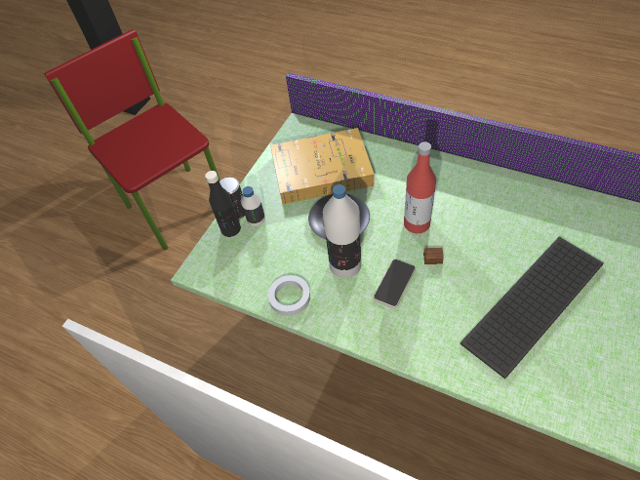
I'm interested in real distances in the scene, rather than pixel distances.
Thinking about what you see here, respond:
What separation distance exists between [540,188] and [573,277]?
0.321m

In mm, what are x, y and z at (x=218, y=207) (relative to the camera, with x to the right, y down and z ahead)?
(-277, -89, 1438)

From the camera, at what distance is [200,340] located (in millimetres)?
2337

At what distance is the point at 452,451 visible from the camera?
6.458 feet

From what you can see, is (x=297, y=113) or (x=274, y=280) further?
(x=297, y=113)

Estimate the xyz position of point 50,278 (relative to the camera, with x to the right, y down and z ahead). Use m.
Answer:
(-1.330, 0.190, 2.609)

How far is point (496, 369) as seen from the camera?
48.36 inches

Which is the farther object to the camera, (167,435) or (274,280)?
(167,435)

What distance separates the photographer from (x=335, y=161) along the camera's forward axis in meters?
1.618

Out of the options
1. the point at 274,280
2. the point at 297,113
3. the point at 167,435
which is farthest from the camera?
the point at 167,435

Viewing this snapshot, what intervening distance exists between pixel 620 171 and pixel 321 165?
0.846 m

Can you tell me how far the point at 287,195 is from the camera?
1.575 metres

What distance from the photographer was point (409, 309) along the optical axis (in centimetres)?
135.5

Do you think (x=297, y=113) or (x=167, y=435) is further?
(x=167, y=435)

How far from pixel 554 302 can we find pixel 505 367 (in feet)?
0.743

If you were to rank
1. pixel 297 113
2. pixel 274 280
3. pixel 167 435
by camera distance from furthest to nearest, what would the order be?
pixel 167 435
pixel 297 113
pixel 274 280

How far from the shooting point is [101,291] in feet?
8.327

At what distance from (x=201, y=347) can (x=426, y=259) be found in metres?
1.283

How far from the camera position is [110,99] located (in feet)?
7.906

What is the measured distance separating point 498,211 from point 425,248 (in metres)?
0.264

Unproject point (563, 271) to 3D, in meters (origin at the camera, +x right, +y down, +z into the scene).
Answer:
(0.632, 0.082, 1.362)

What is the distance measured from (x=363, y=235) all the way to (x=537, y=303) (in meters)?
0.493

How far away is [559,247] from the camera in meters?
1.407
